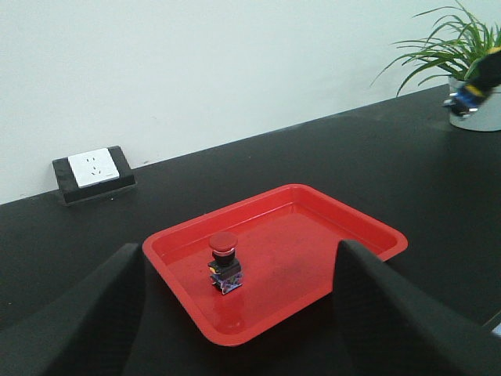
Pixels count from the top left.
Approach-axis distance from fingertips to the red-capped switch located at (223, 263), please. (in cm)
Approx. 32.7 cm
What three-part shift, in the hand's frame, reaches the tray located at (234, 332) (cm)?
0.5 cm left, 27.7 cm down, 25.7 cm forward
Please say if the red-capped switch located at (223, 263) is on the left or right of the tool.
Left
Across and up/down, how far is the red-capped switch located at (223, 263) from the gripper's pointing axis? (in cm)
1.9 cm left, 22.9 cm down
